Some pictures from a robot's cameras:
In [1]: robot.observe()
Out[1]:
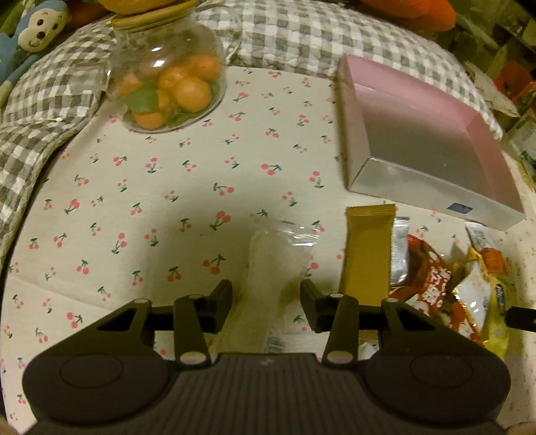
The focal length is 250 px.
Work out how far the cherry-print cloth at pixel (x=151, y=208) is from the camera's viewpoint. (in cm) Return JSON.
{"answer_cm": 19.1}
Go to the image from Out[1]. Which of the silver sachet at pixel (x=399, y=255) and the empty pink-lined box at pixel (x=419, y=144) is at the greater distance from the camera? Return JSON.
{"answer": "empty pink-lined box"}
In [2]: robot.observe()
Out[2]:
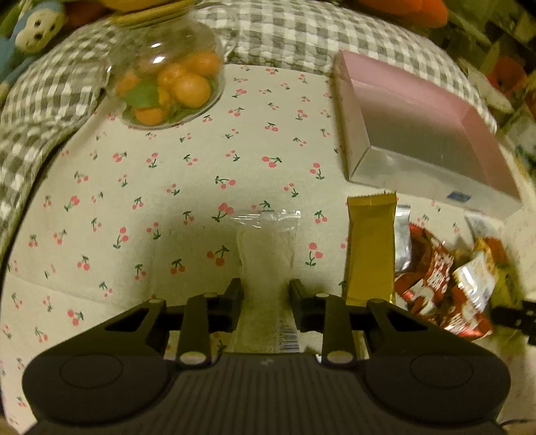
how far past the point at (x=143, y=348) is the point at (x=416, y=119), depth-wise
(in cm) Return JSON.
{"answer_cm": 21.2}
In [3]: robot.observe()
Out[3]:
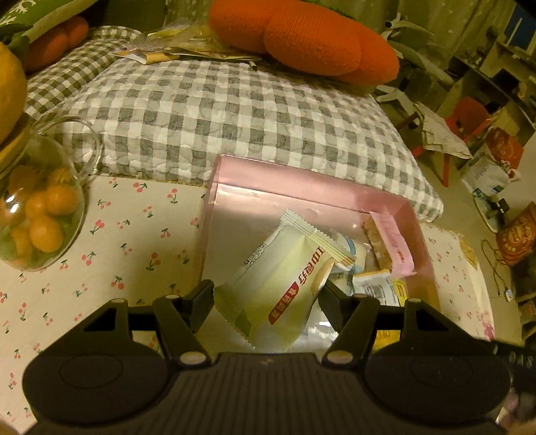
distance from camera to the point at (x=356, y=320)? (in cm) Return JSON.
{"answer_cm": 8.0}
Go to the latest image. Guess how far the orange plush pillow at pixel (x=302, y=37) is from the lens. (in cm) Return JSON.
{"answer_cm": 25.3}
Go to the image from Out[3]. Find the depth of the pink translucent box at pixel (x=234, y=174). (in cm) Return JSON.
{"answer_cm": 26.6}
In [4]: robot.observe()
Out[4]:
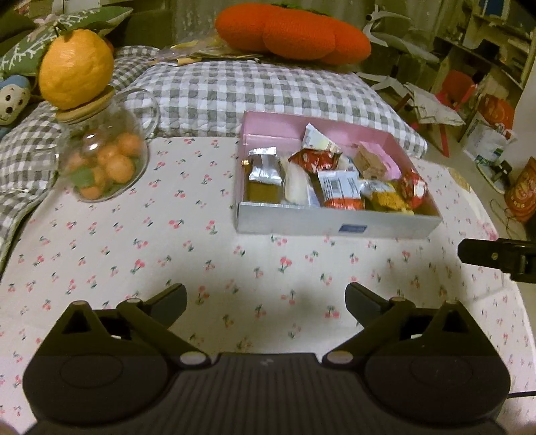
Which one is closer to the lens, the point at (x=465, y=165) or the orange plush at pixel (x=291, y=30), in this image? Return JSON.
{"answer": "orange plush at pixel (x=291, y=30)"}
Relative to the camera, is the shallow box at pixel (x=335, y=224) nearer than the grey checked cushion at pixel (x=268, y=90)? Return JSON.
{"answer": true}
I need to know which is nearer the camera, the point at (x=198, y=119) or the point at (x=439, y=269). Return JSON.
{"answer": "point at (x=439, y=269)"}
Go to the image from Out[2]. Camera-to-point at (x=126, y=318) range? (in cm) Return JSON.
{"answer_cm": 7.8}
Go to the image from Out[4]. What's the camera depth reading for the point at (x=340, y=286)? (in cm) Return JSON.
{"answer_cm": 23.4}
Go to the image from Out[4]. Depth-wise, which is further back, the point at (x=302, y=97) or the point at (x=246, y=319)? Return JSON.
{"answer": "point at (x=302, y=97)"}
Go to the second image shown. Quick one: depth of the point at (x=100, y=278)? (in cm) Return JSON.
{"answer_cm": 15.7}
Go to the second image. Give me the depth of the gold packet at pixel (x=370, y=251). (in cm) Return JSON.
{"answer_cm": 16.9}
